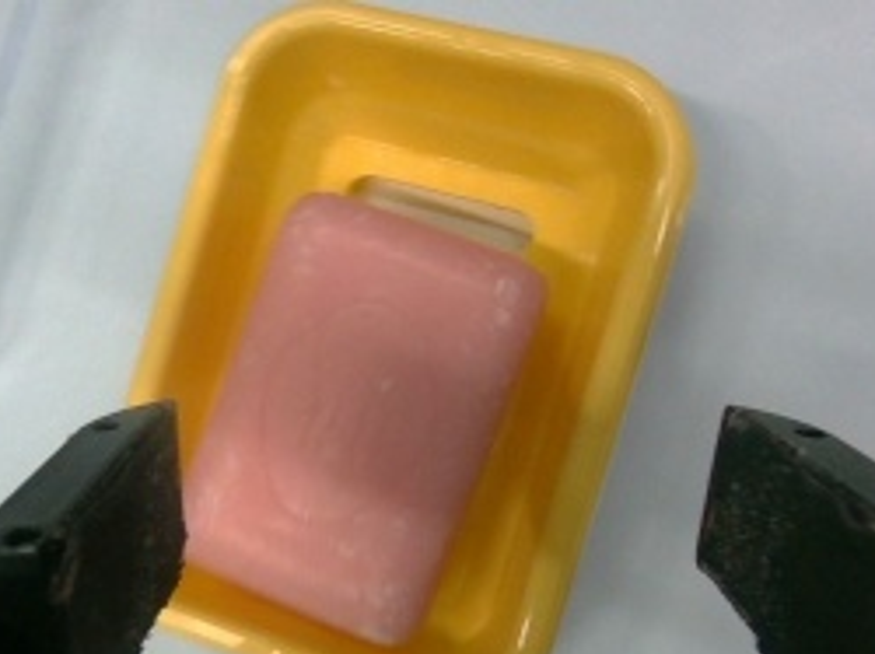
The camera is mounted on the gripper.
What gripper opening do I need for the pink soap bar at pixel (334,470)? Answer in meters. Looks like 0.050 meters.
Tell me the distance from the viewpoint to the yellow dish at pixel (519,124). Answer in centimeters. I'd estimate 15.6 centimeters.
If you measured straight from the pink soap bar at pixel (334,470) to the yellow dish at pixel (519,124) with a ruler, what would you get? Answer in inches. Approximately 3.2 inches.
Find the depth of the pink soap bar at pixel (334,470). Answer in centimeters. Close to 14.1 centimeters.
